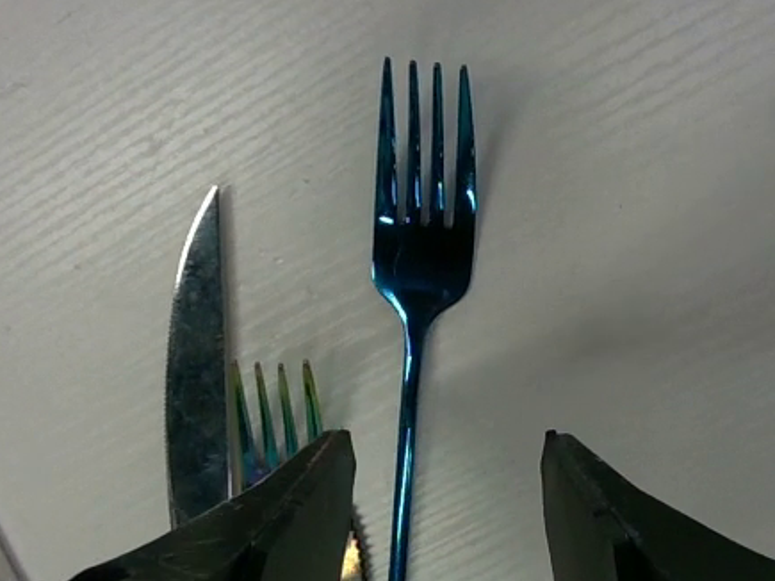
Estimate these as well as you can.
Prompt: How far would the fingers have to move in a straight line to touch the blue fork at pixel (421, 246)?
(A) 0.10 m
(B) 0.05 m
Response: B

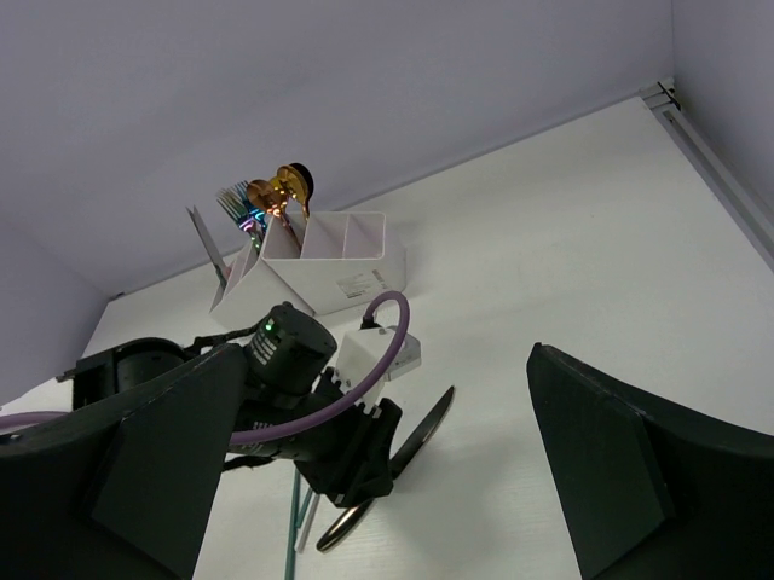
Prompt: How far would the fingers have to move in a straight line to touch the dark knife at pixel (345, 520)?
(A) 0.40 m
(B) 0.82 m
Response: A

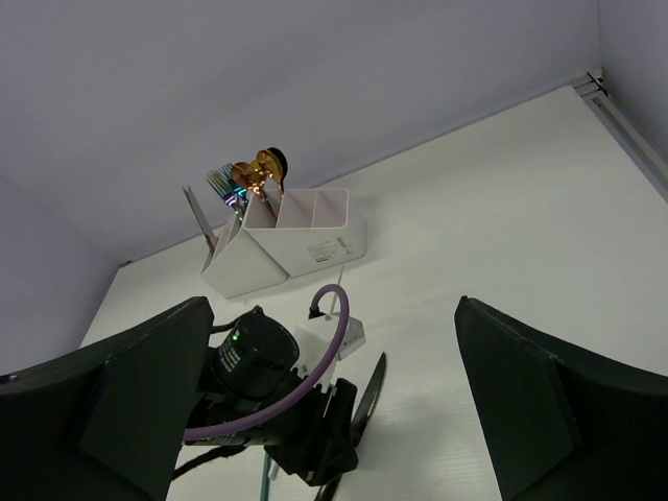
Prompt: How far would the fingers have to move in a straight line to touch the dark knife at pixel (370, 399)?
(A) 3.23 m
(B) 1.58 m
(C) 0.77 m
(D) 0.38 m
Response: D

